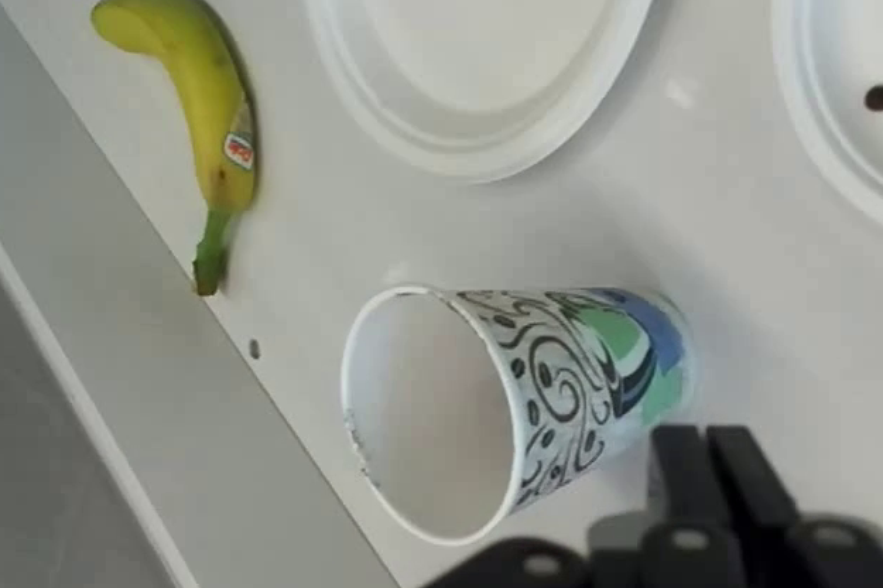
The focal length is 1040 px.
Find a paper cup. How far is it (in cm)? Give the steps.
Location: (466, 396)
Edge pixels: (344, 414), (664, 418)
Size in the image = sqrt((664 - 344)**2 + (418 - 414)**2) = 320 px
Real size ~ 11.5 cm
Depth = focal length * real size / size in the image = 1040 * 11.5 / 320 = 37.4 cm
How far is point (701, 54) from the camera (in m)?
0.370
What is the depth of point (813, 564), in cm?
12.1
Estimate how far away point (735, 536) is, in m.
0.131
